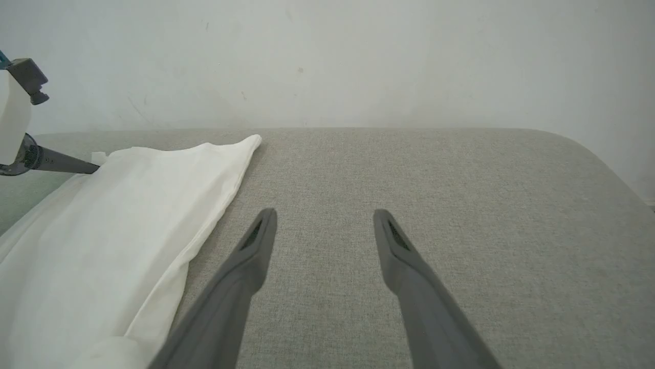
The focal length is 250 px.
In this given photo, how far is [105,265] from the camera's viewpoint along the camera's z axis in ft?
0.695

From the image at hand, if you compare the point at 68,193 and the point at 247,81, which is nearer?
the point at 68,193

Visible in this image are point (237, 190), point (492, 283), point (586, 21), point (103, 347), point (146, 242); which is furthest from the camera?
point (586, 21)

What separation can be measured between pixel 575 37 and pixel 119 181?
0.688 m

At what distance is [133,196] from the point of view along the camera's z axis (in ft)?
0.883

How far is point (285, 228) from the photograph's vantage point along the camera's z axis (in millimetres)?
231

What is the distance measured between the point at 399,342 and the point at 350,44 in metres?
0.426

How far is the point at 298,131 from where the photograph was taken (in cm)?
37.9

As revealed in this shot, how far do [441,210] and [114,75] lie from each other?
642 millimetres

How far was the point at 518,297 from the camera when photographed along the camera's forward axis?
0.593 ft

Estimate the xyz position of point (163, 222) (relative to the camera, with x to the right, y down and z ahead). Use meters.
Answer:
(-0.155, 0.037, 0.239)

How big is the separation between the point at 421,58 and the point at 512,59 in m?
0.152

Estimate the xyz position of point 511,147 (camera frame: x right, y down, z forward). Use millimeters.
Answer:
(245, -48, 328)

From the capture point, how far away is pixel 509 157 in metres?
0.308

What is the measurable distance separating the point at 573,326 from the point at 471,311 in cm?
7.0

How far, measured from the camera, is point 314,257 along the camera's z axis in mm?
209

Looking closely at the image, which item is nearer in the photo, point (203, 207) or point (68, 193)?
point (203, 207)

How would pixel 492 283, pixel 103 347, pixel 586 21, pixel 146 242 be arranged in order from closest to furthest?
pixel 103 347, pixel 492 283, pixel 146 242, pixel 586 21

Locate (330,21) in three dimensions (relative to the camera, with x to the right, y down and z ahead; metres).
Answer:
(0.008, -0.262, 0.403)

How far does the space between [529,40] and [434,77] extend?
153 millimetres

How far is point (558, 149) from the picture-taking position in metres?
0.329

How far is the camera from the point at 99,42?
0.450 m

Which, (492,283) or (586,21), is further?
(586,21)
